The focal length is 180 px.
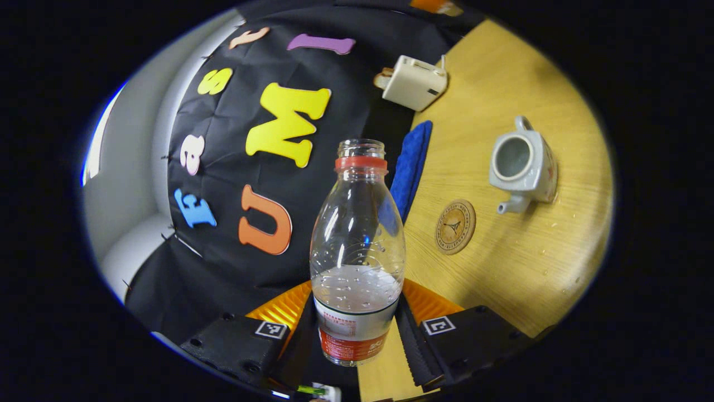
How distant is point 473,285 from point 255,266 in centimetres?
79.5

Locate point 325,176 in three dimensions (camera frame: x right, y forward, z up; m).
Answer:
(-0.105, 0.594, 0.103)

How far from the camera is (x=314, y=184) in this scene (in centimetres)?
60.3

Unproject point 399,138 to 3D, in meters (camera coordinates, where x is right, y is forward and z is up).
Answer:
(0.156, 0.579, 0.264)

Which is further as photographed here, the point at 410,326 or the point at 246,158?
the point at 246,158

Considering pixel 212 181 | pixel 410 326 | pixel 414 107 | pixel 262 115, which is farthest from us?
pixel 212 181

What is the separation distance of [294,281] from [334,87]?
892mm

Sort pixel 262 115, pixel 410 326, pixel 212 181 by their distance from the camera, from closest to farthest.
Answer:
1. pixel 410 326
2. pixel 262 115
3. pixel 212 181

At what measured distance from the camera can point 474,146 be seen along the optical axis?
0.817ft

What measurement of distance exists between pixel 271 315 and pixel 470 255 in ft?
0.796

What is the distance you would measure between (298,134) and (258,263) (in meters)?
0.622

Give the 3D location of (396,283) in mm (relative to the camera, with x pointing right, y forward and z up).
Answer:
(24, 92, -54)

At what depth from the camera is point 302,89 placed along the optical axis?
511 millimetres

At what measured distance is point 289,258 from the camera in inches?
25.35

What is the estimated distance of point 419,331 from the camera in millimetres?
61

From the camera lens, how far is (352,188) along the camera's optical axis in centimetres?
9.4

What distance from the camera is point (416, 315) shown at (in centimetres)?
7.6

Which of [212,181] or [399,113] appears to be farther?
[212,181]

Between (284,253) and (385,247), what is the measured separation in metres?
0.665

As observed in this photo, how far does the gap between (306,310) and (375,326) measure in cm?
4.5

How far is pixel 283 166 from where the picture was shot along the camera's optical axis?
59.5 cm

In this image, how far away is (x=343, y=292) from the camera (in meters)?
0.085
